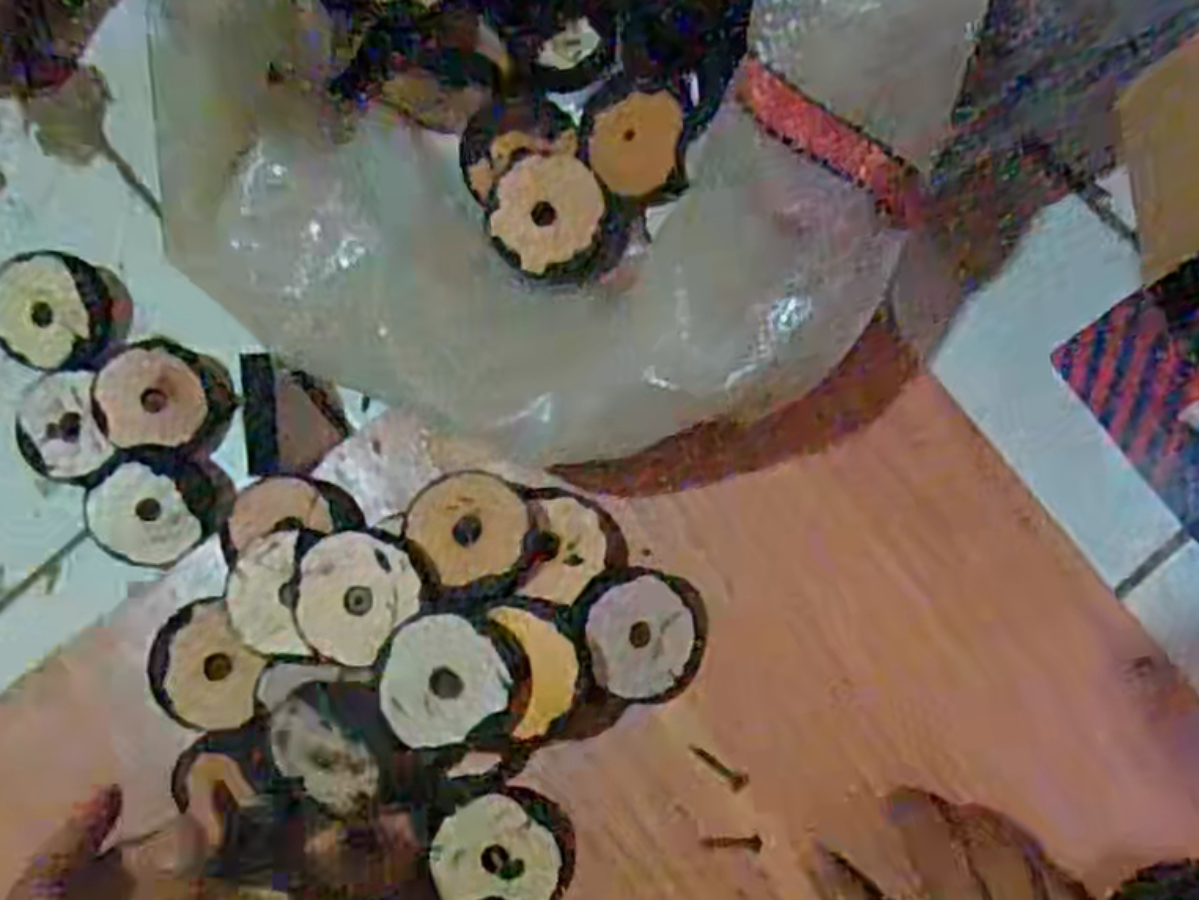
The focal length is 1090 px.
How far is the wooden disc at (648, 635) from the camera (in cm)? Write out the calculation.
Edge pixels: (640, 567), (640, 703)
Real span ≈ 5.2 cm
Apparent span = 703 − 567 = 136 px
Distance from the camera = focal length × real span / apparent span = 1090 × 5.2 / 136 = 41.7 cm
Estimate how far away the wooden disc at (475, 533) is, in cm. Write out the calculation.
Edge pixels: (403, 528), (532, 528)
Real span ≈ 5.0 cm
Apparent span = 532 − 403 = 129 px
Distance from the camera = focal length × real span / apparent span = 1090 × 5.0 / 129 = 42.2 cm
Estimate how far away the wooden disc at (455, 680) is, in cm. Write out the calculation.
Edge pixels: (378, 682), (515, 682)
Real span ≈ 4.9 cm
Apparent span = 515 − 378 = 137 px
Distance from the camera = focal length × real span / apparent span = 1090 × 4.9 / 137 = 39.0 cm
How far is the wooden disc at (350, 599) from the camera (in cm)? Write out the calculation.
Edge pixels: (356, 530), (356, 667)
Real span ≈ 5.1 cm
Apparent span = 667 − 530 = 137 px
Distance from the camera = focal length × real span / apparent span = 1090 × 5.1 / 137 = 40.6 cm
